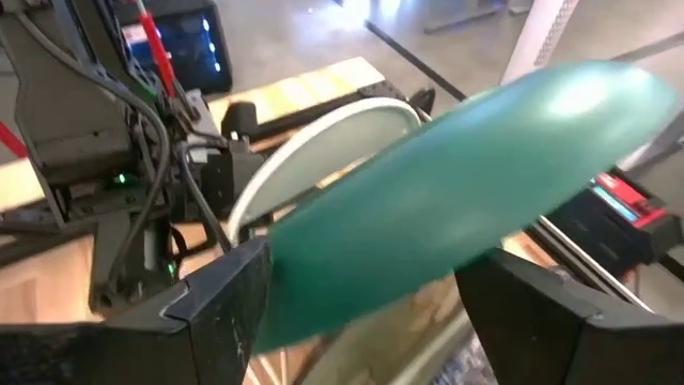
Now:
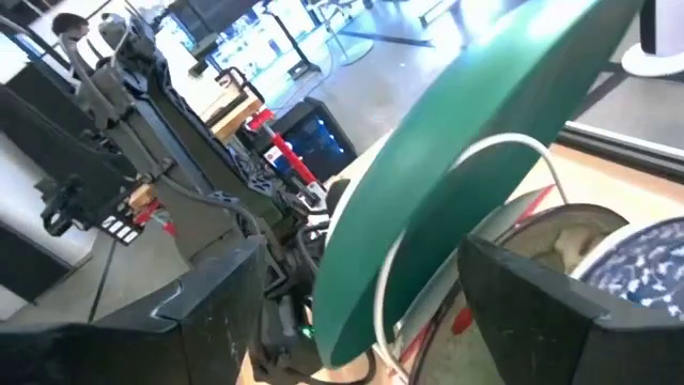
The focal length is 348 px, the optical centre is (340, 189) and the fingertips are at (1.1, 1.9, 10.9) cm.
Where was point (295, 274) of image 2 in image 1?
[174, 198]
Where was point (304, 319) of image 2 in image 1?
[168, 251]
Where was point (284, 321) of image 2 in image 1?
[147, 250]
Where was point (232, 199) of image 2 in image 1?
[118, 85]
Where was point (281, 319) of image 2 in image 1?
[144, 247]
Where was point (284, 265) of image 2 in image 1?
[167, 188]
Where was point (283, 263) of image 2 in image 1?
[167, 186]
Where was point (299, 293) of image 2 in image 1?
[168, 219]
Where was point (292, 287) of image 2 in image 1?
[167, 213]
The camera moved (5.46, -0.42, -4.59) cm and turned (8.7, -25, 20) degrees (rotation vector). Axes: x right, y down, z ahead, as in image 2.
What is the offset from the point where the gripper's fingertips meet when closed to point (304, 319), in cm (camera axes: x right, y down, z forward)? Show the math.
Same point in image 1: (168, 251)
Lens distortion: small
With the camera's turn undone = (168, 251) rotated by (-8.7, 25, -20) degrees = (364, 326)
Shift in x = 364 - 304 = 60 px
Pixels from centre = 364 - 340 = 24 px
Depth = (focal length * move right - pixels from centre * move ahead) / shift = (348 * 5.46 - 24 * (-4.59)) / 60 = (1900.08 - (-110.16)) / 60 = 2010.24 / 60 = 33.5 cm
Right of the camera = (x - centre x) * depth / focal length = (304 - 340) * 33.5 / 348 = -3.5 cm
Down from the camera = (y - centre y) * depth / focal length = (319 - 189) * 33.5 / 348 = 12.5 cm
From the fingertips = (right, down, depth) - fingertips = (-3.5, 12.5, 33.5) - (1.1, 1.9, 10.9) = (-4.6, 10.6, 22.6) cm
Between the fingers? no
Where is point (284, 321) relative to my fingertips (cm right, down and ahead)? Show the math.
Same point in image 1: (147, 250)
Lens distortion: small
With the camera's turn undone = (147, 250) rotated by (-8.7, 25, -20) degrees = (346, 330)
Shift in x = 346 - 284 = 62 px
Pixels from centre = 346 - 340 = 6 px
Depth = (focal length * move right - pixels from centre * move ahead) / shift = (348 * 5.46 - 6 * (-4.59)) / 62 = (1900.08 - (-27.54)) / 62 = 1927.62 / 62 = 31.1 cm
Right of the camera = (x - centre x) * depth / focal length = (284 - 340) * 31.1 / 348 = -5.0 cm
Down from the camera = (y - centre y) * depth / focal length = (321 - 189) * 31.1 / 348 = 11.8 cm
From the fingertips = (right, down, depth) - fingertips = (-5.0, 11.8, 31.1) - (1.1, 1.9, 10.9) = (-6.1, 9.9, 20.2) cm
Between the fingers? no
